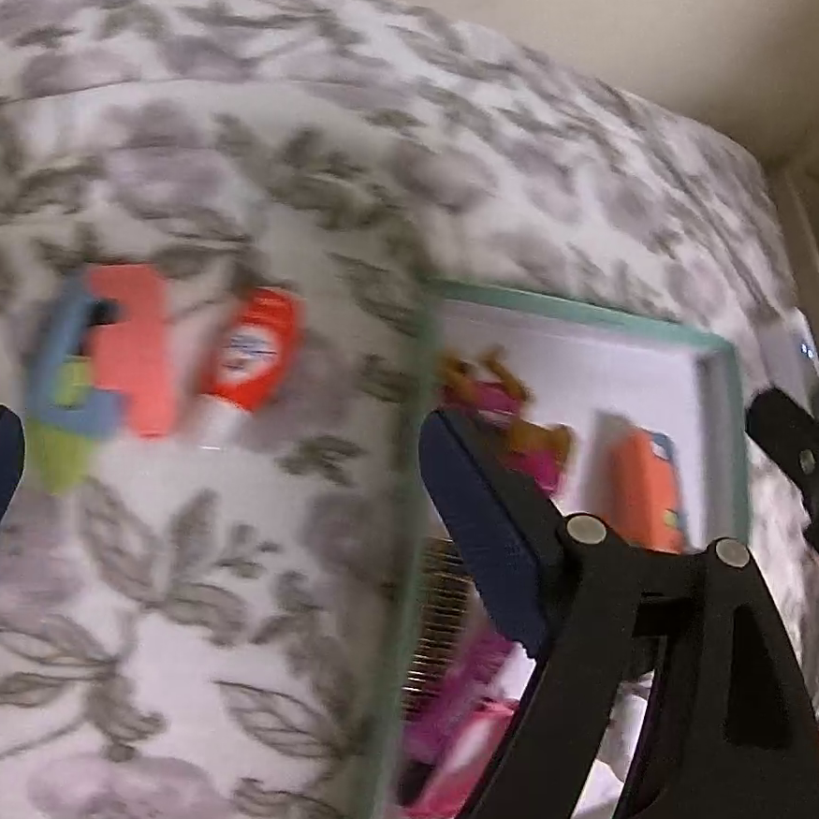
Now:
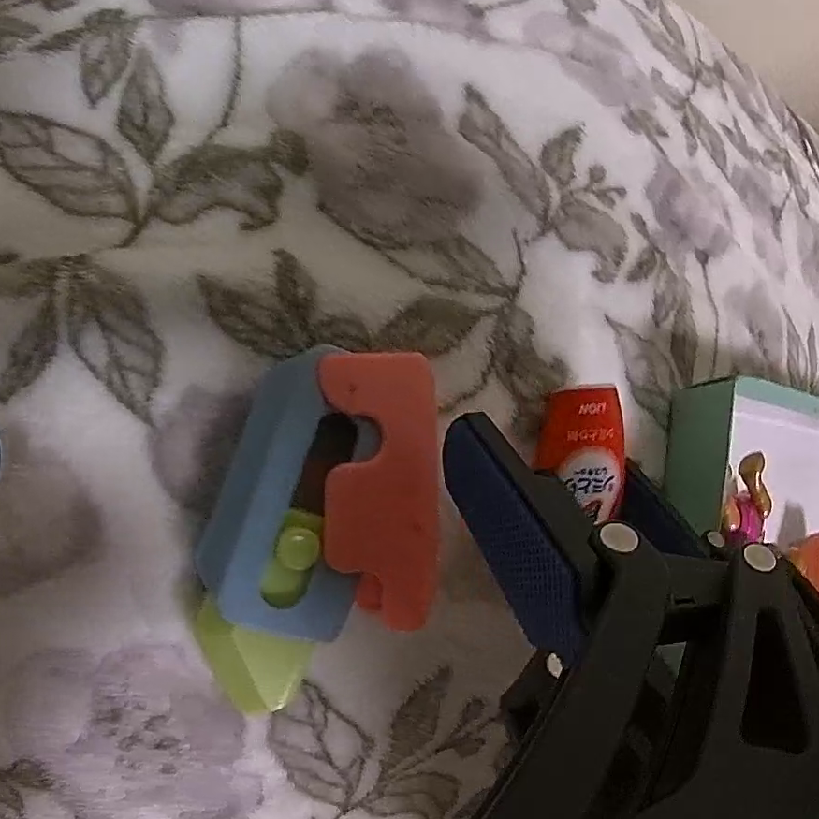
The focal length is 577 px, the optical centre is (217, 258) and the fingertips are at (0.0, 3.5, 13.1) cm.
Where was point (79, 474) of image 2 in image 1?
out of view
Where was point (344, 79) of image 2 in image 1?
[133, 122]
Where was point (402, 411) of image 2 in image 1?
[138, 296]
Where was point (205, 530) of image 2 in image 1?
[29, 372]
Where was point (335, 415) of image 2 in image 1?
[98, 300]
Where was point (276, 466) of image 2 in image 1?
[65, 332]
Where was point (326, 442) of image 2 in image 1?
[92, 316]
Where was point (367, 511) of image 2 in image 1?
[116, 353]
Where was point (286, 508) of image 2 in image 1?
[68, 354]
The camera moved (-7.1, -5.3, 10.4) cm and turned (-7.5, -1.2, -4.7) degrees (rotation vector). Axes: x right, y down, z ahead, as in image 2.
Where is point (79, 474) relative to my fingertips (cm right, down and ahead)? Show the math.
Match in image 1: out of view, so can't triangulate
Estimated depth ≈ 13.1 cm
Right of the camera ≈ -3.4 cm
Down from the camera ≈ 5.3 cm
From the fingertips = (right, down, depth) - fingertips = (-3.4, 5.3, 13.1) - (0.0, 3.5, 13.1) = (-3.4, 1.8, 0.0) cm
Between the fingers? maybe
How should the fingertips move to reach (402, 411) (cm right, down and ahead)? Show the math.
Match in image 1: (138, 296)
Lens distortion: small
Corrected for the turn = (138, 296) rotated by (7.5, 1.2, 4.7) degrees = (150, 214)
Shift in x = 150 - 402 = -252 px
Pixels from centre = 150 - 217 = -67 px
Depth = (focal length * move right - pixels from centre * move ahead) / shift = (577 * (-7.1) - (-67) * 10.4) / (-252) = (-4096.7 - (-696.8)) / (-252) = -3399.9 / (-252) = 13.5 cm
Right of the camera ≈ 4.6 cm
Down from the camera ≈ 3.8 cm
From the fingertips = (right, down, depth) - fingertips = (4.6, 3.8, 13.5) - (0.0, 3.5, 13.1) = (4.6, 0.3, 0.4) cm
Between the fingers? maybe
